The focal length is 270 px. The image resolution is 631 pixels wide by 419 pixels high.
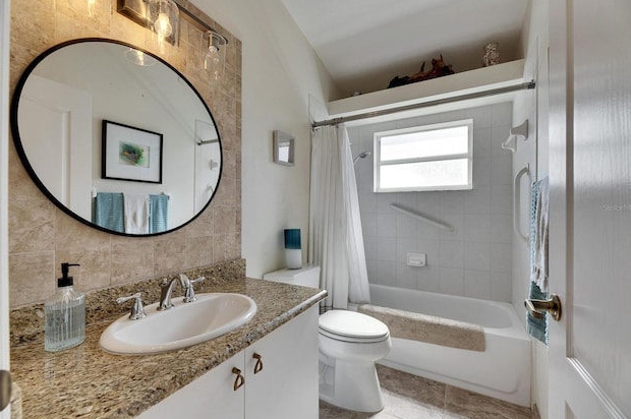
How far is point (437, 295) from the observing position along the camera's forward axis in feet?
8.63

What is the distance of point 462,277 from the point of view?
2571mm

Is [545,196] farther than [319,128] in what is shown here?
No

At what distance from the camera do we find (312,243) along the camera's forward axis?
2.31 m

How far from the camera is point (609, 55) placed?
1.64 feet

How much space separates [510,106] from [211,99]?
2429 mm

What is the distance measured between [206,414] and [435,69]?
256cm

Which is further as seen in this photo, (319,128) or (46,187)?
(319,128)

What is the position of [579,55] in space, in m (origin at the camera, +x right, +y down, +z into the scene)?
(0.58, -0.34, 0.61)

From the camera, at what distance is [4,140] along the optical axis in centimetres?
33

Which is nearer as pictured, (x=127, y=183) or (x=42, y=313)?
(x=42, y=313)

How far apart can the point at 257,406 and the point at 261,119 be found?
5.04ft

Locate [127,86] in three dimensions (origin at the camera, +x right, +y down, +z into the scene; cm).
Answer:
(-75, -49, 108)

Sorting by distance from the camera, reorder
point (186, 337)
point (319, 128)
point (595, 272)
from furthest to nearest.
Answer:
point (319, 128) → point (186, 337) → point (595, 272)

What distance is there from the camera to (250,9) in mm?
1711

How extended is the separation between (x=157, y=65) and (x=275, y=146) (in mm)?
856

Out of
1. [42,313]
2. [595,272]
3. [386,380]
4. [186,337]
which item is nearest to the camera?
[595,272]

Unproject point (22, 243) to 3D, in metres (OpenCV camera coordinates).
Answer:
(-0.87, 0.10, 0.80)

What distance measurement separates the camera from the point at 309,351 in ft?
3.92

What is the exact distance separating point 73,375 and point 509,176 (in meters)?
2.92

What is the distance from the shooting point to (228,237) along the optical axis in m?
1.52

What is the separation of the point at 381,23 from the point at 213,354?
2433 mm

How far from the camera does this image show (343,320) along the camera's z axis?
179 cm
